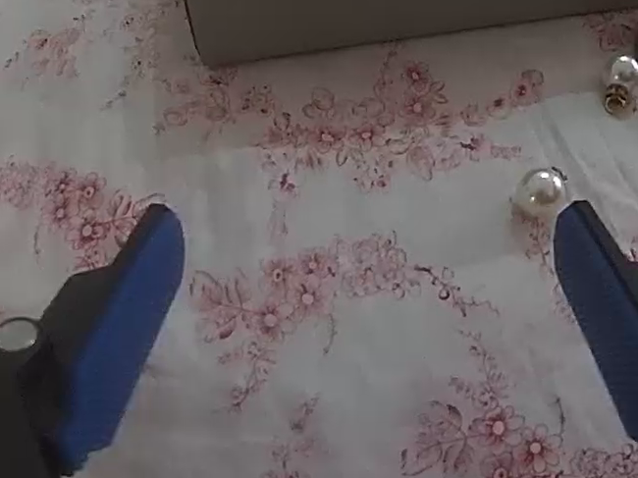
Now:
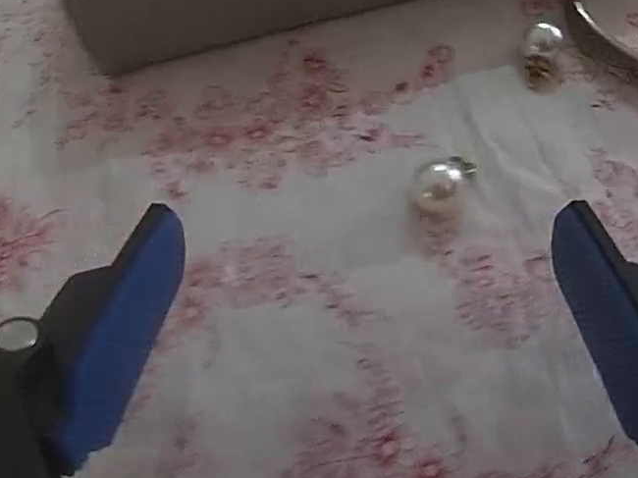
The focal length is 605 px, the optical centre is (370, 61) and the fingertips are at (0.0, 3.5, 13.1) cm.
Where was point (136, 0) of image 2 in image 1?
out of view
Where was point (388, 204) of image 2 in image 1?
[491, 208]
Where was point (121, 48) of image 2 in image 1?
[225, 42]
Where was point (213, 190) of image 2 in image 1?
[323, 186]
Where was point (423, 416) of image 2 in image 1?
[528, 399]
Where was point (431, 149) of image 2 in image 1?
[528, 160]
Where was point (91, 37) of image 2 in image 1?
[199, 28]
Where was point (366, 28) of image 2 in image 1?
[460, 47]
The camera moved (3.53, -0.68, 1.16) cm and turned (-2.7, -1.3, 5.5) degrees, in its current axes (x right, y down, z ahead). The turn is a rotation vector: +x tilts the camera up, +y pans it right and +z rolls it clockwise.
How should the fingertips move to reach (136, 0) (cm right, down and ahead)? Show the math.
Same point in image 1: out of view, so can't triangulate
Depth by eye ≈ 16.1 cm
Right of the camera ≈ -6.6 cm
Down from the camera ≈ -1.7 cm
Offset = (right, down, depth) − fingertips = (-6.6, -1.7, 16.1) − (0.0, 3.5, 13.1) = (-6.6, -5.2, 3.0) cm
Is that point where the fingertips would close? no
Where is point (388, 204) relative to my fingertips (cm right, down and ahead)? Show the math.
Same point in image 1: (491, 208)
Lens distortion: small
Without the rotation = (491, 208) rotated by (2.7, 1.3, -5.5) degrees = (516, 166)
Disparity in x = 516 − 388 = 128 px
Pixels from centre = 516 − 370 = 146 px
Depth = (focal length × move right − pixels from centre × move ahead) / disparity = (605 × 3.53 − 146 × 1.16) / 128 = (2135.65 − 169.36) / 128 = 1966.29 / 128 = 15.4 cm
Right of the camera = (x − centre x) × depth / focal length = (388 − 370) × 15.4 / 605 = 0.5 cm
Down from the camera = (y − centre y) × depth / focal length = (204 − 61) × 15.4 / 605 = 3.6 cm
Offset = (right, down, depth) − fingertips = (0.5, 3.6, 15.4) − (0.0, 3.5, 13.1) = (0.5, 0.1, 2.3) cm
Is that point where the fingertips would close? no
